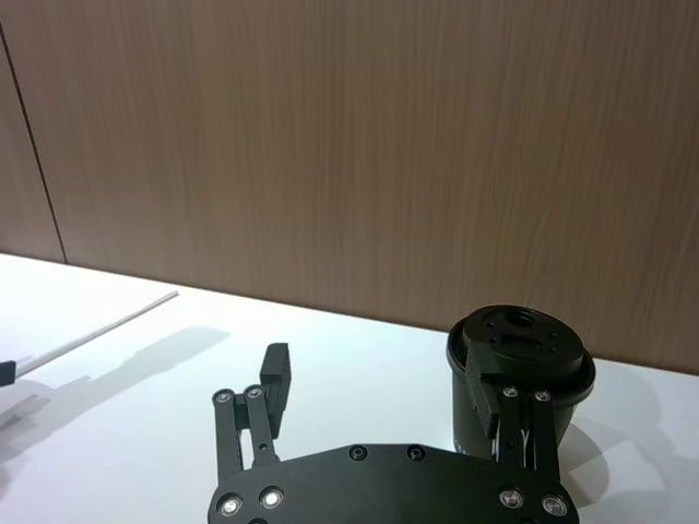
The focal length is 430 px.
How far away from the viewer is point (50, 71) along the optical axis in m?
0.507

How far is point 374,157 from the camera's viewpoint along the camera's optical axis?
1.386 ft

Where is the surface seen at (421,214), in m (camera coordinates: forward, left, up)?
(0.430, -0.069, 0.048)

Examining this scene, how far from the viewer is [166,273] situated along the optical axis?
0.573m

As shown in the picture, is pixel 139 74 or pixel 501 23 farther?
pixel 139 74

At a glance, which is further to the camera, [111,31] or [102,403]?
[111,31]

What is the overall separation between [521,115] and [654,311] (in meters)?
0.221

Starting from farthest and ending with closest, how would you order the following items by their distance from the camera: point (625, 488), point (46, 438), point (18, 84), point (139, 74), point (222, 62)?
point (18, 84)
point (139, 74)
point (222, 62)
point (46, 438)
point (625, 488)

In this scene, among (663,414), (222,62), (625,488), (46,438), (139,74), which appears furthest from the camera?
(139,74)

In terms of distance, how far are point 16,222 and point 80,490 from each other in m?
0.509

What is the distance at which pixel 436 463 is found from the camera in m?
0.113

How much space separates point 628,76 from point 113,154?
54.6 centimetres

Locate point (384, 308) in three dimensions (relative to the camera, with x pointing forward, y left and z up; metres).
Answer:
(0.486, -0.038, -0.052)

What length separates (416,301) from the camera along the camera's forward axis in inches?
18.49

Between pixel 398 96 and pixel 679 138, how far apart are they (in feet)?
0.758

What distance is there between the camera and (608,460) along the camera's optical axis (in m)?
0.317

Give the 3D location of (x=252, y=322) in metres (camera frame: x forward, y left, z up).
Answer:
(0.486, 0.112, -0.068)

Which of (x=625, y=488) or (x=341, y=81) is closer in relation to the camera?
(x=625, y=488)

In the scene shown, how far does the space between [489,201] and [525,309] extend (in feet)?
0.455

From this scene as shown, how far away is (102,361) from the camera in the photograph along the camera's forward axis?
41.8cm

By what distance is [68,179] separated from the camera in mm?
566

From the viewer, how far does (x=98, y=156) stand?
0.534 meters

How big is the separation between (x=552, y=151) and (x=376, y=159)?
0.159 metres
